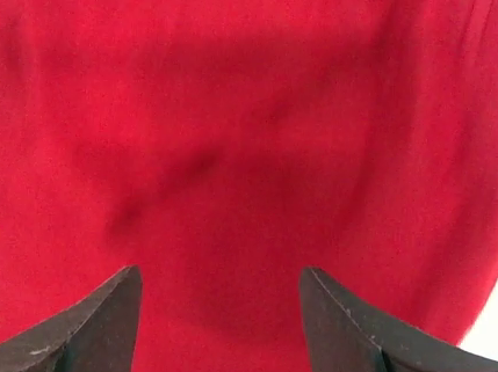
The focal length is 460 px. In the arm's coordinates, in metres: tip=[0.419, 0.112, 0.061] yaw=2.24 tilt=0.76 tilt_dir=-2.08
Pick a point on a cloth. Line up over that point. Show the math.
Cloth: at (223, 110)
Spot straight below the gripper: (271, 234)
Gap right in the image ≈ -0.022 m
Gap up in the image ≈ 0.057 m
Image right, in the arm's axes = (cos(yaw), sin(yaw)) = (cos(2.24), sin(2.24)) = (-0.620, 0.784)
Image up, in the arm's axes = (-sin(yaw), cos(yaw)) = (-0.784, -0.620)
Move = gap right × image right + gap up × image up = -0.022 × (-0.620, 0.784) + 0.057 × (-0.784, -0.620) = (-0.031, -0.053) m
Target = tip + move = (0.419, 0.112) + (-0.031, -0.053) = (0.388, 0.059) m
Length of the move = √((-0.031)² + (-0.053)²) = 0.061 m
Lined up before the move (within 0.02 m)? 0.061 ≥ 0.02, so no
